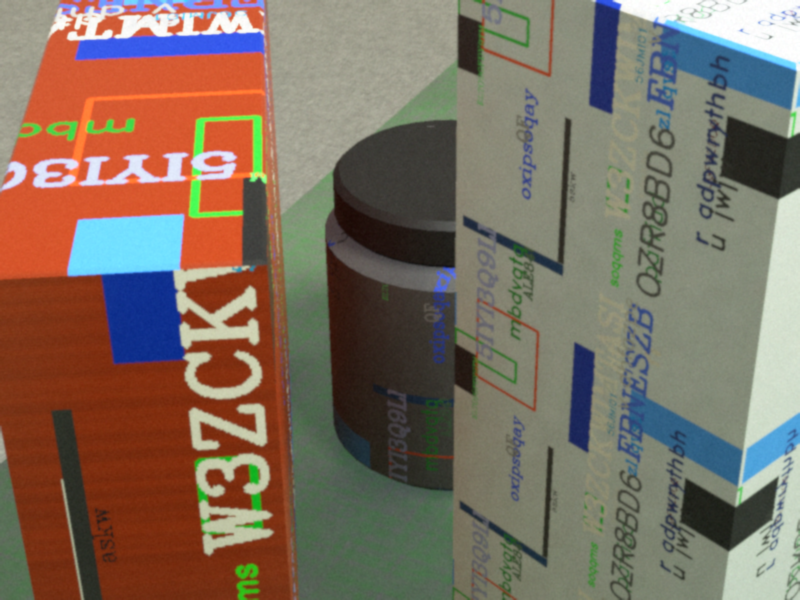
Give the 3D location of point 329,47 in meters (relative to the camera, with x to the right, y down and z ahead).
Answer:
(-0.115, -0.414, 2.397)

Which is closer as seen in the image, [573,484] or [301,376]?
[573,484]

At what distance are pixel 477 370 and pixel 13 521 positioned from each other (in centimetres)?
21.3

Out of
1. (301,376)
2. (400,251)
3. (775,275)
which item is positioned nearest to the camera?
(775,275)

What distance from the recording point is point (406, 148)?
446mm

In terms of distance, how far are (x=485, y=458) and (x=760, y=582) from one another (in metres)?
0.061

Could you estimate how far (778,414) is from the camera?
0.248 meters

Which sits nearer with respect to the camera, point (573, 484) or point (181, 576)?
point (573, 484)

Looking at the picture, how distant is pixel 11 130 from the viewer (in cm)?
214.4

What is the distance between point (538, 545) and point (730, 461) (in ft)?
0.205

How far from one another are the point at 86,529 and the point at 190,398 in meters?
0.039

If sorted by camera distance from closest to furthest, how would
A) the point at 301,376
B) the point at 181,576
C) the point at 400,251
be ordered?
the point at 181,576 < the point at 400,251 < the point at 301,376

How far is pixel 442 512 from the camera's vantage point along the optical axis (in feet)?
1.477

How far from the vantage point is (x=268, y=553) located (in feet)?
0.993

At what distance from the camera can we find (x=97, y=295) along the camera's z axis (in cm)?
26.7

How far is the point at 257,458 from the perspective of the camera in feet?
0.950

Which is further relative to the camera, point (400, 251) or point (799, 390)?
point (400, 251)

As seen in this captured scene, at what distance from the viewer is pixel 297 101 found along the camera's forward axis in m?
2.218

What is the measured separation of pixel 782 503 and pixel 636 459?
0.027 metres

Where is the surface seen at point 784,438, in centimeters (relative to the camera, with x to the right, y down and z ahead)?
(6.7, 2.4, 25.4)

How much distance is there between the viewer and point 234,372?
27.8 cm

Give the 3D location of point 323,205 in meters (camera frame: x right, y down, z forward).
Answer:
(-0.032, -0.040, 0.619)

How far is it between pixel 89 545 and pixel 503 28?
13.4 centimetres
